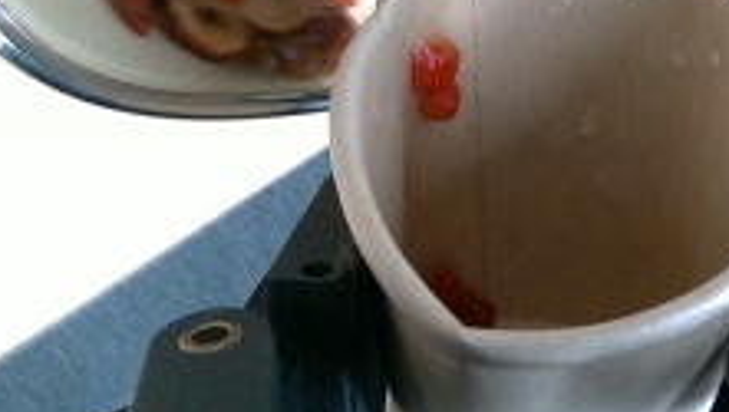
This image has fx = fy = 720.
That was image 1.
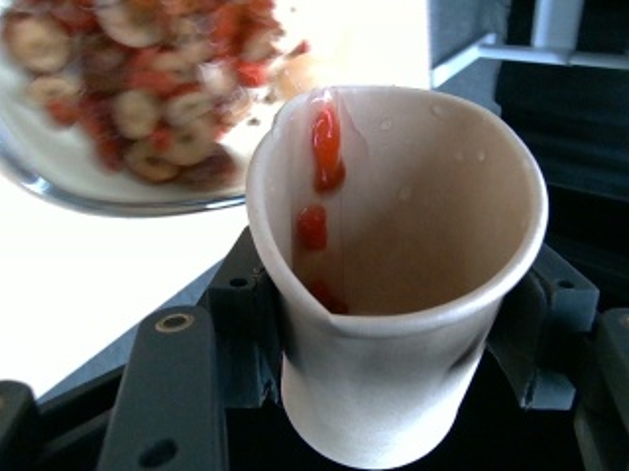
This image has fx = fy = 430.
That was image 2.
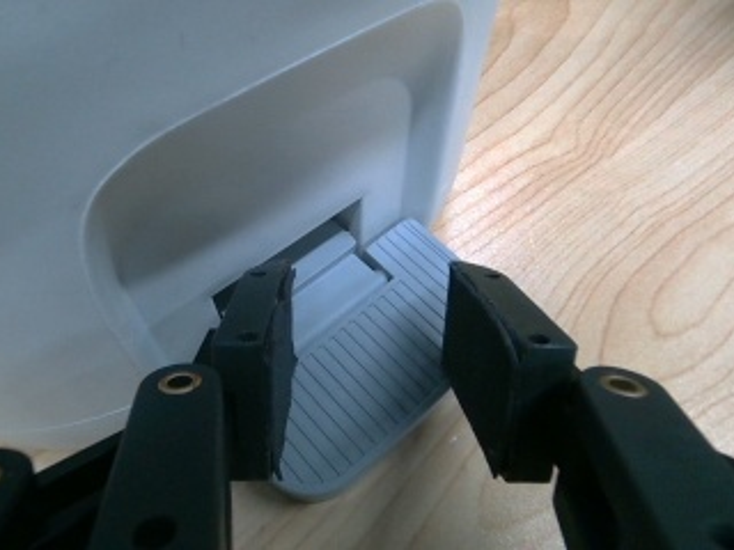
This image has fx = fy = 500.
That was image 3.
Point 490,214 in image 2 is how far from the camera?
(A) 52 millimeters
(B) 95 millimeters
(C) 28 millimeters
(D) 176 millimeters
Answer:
B
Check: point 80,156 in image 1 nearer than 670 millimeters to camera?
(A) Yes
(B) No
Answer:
A
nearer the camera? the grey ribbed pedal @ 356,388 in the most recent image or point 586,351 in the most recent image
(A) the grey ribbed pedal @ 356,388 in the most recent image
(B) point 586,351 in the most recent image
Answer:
A
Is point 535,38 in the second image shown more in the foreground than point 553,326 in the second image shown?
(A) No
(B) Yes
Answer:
A
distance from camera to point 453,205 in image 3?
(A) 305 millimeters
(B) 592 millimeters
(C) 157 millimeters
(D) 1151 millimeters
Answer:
C
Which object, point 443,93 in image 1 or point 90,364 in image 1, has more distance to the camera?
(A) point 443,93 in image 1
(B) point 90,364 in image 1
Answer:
B
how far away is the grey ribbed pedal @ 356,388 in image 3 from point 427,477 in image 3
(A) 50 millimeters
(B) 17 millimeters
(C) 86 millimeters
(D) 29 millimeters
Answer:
D
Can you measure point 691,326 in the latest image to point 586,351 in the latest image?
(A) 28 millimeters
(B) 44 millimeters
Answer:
A
